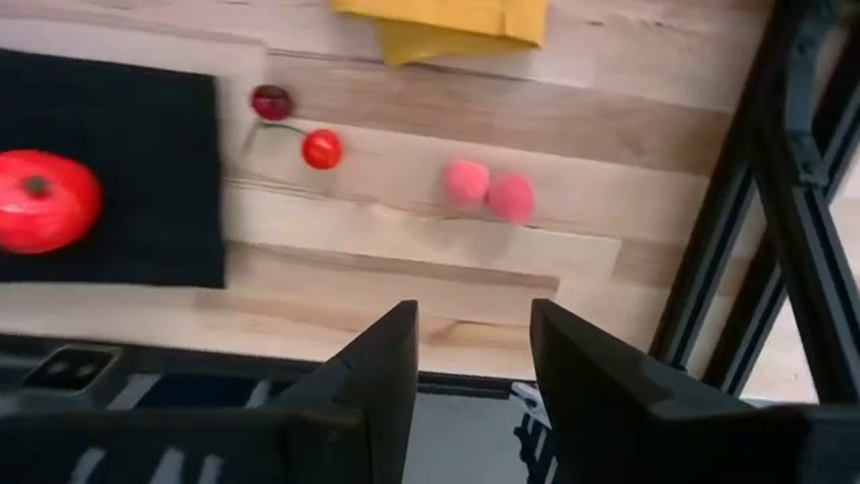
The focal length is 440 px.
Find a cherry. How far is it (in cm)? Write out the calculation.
Location: (273, 105)
Edges: (272, 85), (272, 120)
Size in the image = 120 - 85 = 35 px
Actual size ≈ 2.0 cm
Distance = focal length × actual size / size in the image = 440 × 2.0 / 35 = 25.1 cm
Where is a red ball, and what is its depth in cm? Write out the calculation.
Location: (320, 147)
Edges: (322, 129), (322, 168)
Size in the image = 168 - 129 = 39 px
Actual size ≈ 2.4 cm
Distance = focal length × actual size / size in the image = 440 × 2.4 / 39 = 27.1 cm
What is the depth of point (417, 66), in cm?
26.9
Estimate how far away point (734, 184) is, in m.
0.296
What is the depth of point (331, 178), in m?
0.291
